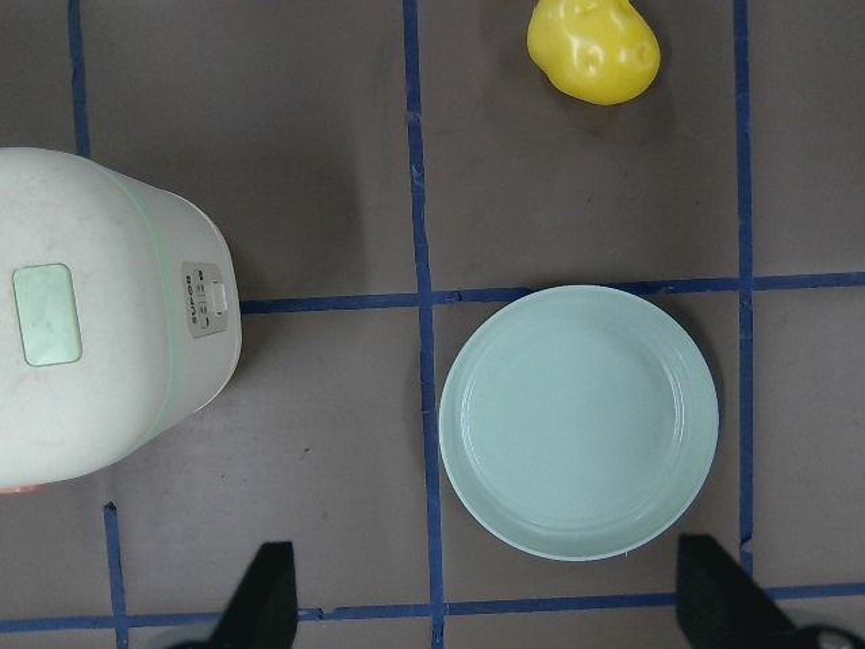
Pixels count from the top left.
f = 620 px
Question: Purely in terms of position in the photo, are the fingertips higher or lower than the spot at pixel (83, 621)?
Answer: Higher

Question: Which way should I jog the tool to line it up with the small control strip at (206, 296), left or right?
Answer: Left

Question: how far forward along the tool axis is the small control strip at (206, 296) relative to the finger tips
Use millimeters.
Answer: 214 millimetres

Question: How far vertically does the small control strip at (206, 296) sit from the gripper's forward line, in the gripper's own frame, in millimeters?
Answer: Up by 56 millimetres

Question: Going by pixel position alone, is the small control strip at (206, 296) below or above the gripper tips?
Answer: Above

